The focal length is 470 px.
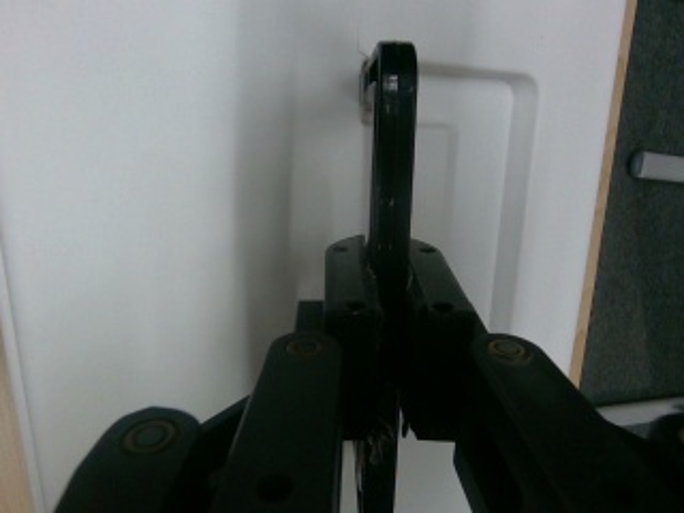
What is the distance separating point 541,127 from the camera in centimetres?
21.2

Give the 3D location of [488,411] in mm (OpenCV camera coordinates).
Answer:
(21, 22, 66)

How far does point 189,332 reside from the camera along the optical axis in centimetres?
20.2

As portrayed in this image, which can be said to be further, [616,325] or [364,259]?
[616,325]

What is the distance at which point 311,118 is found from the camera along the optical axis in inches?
7.52

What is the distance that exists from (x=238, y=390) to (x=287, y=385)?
0.512 feet

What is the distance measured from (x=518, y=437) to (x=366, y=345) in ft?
0.095

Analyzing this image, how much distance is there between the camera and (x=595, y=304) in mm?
1281

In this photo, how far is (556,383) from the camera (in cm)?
6.6

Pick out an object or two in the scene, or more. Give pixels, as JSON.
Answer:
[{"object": "white lid", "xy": [146, 214]}]

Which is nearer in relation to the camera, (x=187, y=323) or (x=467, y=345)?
(x=467, y=345)

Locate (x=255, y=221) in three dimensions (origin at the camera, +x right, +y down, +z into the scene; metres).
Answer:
(-0.037, -0.015, 0.196)

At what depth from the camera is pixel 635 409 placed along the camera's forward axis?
1386mm

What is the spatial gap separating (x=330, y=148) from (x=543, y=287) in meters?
0.127

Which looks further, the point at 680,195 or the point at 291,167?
the point at 680,195

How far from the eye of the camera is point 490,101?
20.5cm

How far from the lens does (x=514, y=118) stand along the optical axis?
21.0cm

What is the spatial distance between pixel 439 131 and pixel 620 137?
1223 mm
